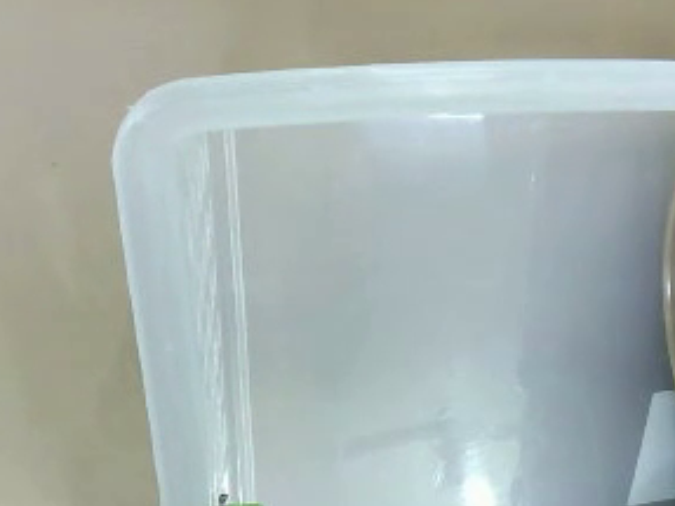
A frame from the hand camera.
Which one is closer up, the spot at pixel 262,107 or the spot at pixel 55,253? spot at pixel 262,107
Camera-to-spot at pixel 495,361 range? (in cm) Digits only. 21.4
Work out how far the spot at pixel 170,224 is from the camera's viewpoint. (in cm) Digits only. 11.6
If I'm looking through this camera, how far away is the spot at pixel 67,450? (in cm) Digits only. 21.5
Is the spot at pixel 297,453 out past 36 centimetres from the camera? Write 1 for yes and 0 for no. 0
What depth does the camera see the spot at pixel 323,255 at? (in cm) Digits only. 20.0
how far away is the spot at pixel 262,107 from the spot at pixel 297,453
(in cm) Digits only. 12.8
